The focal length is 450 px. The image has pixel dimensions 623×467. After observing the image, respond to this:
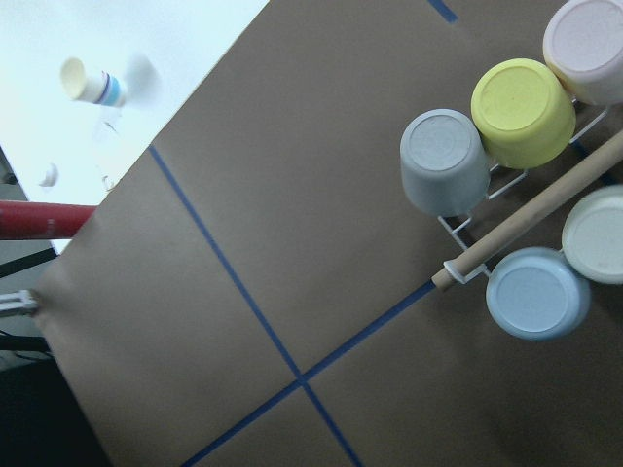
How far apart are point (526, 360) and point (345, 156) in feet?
0.959

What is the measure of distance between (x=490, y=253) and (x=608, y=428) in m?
0.259

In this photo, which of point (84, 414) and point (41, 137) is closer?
point (84, 414)

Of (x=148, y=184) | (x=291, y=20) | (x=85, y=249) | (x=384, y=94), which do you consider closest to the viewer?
(x=384, y=94)

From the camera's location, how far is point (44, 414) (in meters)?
0.789

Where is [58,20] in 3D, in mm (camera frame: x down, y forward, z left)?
(-438, 915, 514)

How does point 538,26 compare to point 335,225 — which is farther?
point 335,225

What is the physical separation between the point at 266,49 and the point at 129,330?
18.12 inches

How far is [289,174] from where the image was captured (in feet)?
1.866

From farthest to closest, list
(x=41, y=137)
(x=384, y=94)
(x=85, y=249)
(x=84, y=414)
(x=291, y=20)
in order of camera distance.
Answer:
1. (x=41, y=137)
2. (x=84, y=414)
3. (x=85, y=249)
4. (x=291, y=20)
5. (x=384, y=94)

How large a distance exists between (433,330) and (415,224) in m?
0.117

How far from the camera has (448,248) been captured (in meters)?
0.484

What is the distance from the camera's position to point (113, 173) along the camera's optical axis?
85.0cm

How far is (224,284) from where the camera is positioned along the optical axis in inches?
24.26

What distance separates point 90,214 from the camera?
758mm

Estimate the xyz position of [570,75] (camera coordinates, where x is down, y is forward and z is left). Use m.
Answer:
(-0.108, 0.303, -0.174)

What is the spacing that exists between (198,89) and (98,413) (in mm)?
538

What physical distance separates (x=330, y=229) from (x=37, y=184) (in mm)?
730

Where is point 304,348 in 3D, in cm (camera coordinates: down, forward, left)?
(14.0, 56.2, 1.0)

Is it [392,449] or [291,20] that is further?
[291,20]

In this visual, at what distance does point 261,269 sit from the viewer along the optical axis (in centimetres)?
58.9

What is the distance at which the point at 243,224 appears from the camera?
0.601m

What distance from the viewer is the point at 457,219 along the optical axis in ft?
1.573
